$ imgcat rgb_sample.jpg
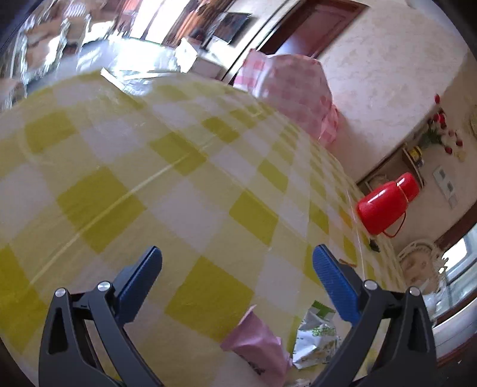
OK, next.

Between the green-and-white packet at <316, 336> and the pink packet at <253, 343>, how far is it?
7.0 centimeters
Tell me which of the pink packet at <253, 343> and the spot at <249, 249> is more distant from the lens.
the spot at <249, 249>
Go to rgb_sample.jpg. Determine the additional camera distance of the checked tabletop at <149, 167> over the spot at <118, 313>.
10.9 centimeters
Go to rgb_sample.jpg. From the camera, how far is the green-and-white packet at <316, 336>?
11.4 centimeters
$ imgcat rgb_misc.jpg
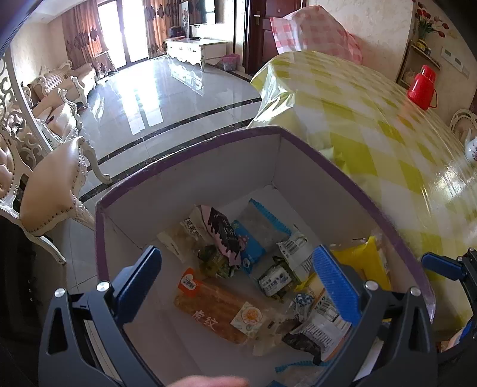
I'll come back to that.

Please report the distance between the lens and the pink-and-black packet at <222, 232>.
19.8 centimeters
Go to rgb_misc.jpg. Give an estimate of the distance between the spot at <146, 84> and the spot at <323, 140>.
308.1 centimeters
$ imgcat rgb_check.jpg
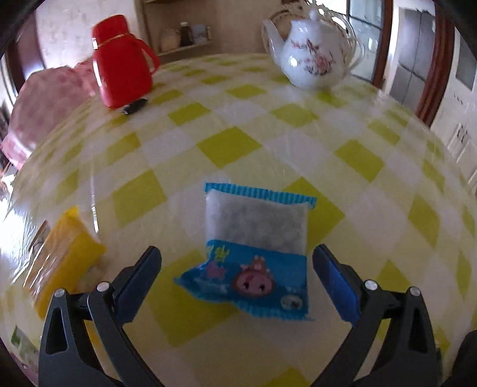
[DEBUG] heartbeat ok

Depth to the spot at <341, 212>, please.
13.6 centimeters
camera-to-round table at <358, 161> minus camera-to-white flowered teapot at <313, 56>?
-5.0 centimeters
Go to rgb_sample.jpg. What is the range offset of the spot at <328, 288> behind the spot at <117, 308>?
3.2 centimeters
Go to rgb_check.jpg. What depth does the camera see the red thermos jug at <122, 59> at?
25.1 centimeters
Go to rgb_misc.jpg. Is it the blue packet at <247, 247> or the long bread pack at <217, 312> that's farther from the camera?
the blue packet
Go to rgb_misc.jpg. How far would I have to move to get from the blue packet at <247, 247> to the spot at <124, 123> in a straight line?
203.4 centimeters
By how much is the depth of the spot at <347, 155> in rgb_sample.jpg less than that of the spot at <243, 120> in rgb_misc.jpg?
51.5 centimeters
